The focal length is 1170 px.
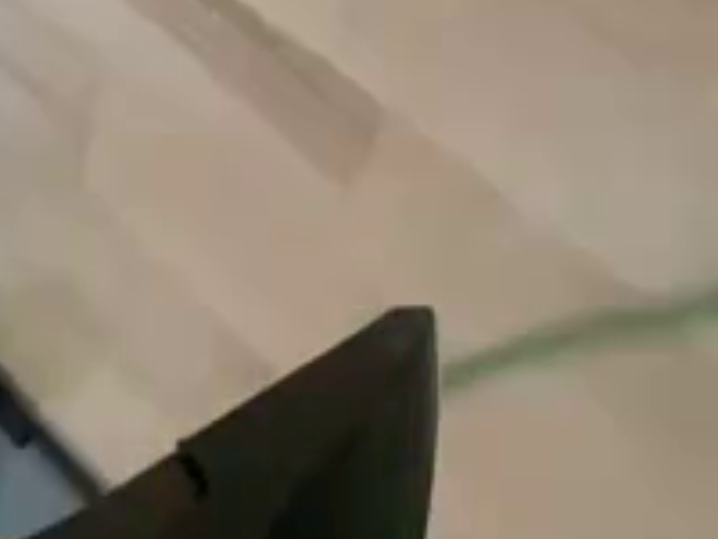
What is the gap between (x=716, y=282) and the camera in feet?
0.80

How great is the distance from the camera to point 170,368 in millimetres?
383

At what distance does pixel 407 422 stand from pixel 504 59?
18.6 cm

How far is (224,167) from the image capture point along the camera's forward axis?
343 mm

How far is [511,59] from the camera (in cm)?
26.5

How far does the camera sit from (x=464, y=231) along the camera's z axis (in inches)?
11.37

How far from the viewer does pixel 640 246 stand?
0.835 feet

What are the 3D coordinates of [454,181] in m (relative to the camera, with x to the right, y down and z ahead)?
(0.024, -0.022, 0.287)

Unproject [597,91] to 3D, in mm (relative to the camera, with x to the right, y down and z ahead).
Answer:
(53, -39, 252)

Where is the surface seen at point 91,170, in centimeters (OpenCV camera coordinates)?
(-8.2, -3.2, 38.5)

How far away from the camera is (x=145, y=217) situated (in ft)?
1.22

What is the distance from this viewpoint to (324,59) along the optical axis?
0.30 m

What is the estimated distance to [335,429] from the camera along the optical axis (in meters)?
0.08

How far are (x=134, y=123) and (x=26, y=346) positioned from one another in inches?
4.33

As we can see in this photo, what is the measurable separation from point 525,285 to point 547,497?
55mm

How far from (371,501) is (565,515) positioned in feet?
0.71
